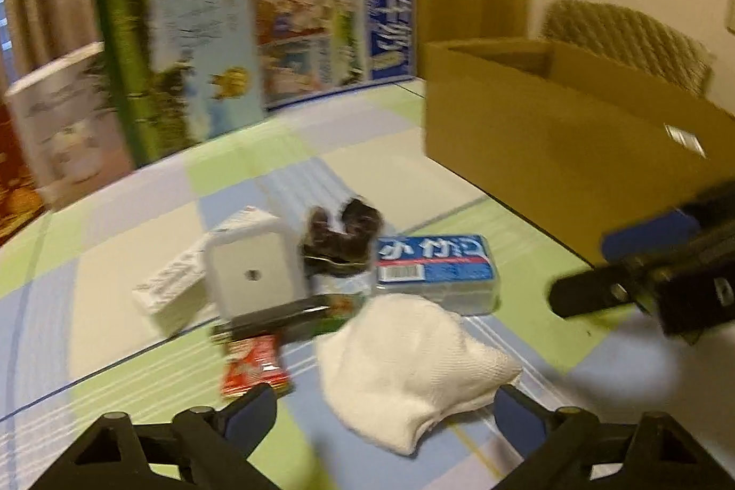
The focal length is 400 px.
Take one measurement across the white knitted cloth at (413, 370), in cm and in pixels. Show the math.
Physical size ≈ 7.3 cm
Edges: (364, 306), (447, 415)
Apparent size = √((447 − 364)² + (415 − 306)²) = 137 px
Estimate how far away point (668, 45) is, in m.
0.534
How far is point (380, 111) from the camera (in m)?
0.531
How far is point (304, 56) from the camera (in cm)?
52.0
